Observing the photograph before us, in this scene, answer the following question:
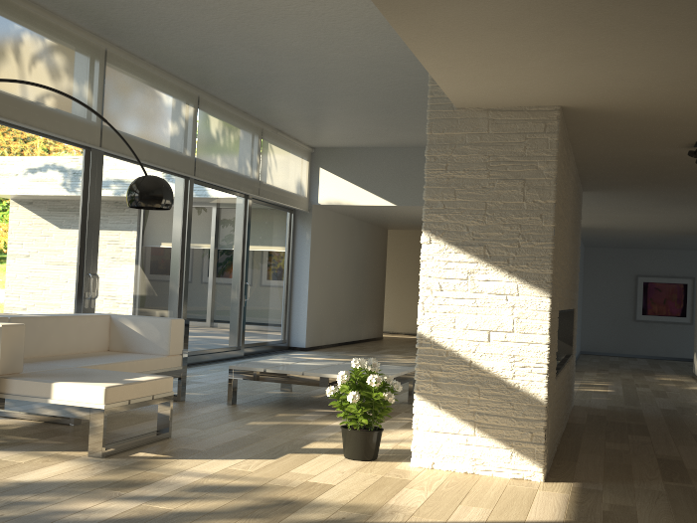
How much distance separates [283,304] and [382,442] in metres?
7.65

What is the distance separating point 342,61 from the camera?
8.17 m

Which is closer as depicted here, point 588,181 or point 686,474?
point 686,474

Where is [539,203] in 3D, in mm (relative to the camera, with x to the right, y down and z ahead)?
(994, -304, 4695)

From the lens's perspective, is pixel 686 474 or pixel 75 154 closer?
pixel 686 474

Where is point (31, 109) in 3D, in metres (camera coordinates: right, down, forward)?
(-2.48, -1.19, 6.74)

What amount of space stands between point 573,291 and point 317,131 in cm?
560

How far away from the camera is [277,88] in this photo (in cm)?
940

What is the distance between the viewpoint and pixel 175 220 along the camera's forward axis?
9.27 m

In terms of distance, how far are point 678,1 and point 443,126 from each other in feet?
6.29

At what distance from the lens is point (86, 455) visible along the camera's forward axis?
14.9 ft

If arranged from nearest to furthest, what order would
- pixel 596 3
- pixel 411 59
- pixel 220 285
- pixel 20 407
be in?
pixel 596 3, pixel 20 407, pixel 411 59, pixel 220 285

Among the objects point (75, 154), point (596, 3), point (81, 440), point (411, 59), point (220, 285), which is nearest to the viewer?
point (596, 3)

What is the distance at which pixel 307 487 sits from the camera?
163 inches

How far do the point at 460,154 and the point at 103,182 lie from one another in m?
4.19

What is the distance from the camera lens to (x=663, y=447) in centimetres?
602

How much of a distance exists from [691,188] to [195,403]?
14.9 feet

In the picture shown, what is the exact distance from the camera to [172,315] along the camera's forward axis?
9.29m

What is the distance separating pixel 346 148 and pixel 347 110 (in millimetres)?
2687

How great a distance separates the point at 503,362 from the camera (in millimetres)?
4710

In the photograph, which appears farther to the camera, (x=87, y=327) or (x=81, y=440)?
(x=87, y=327)

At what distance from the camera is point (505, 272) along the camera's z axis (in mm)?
4725

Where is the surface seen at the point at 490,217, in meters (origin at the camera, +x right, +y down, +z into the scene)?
(0.75, -0.23, 4.75)
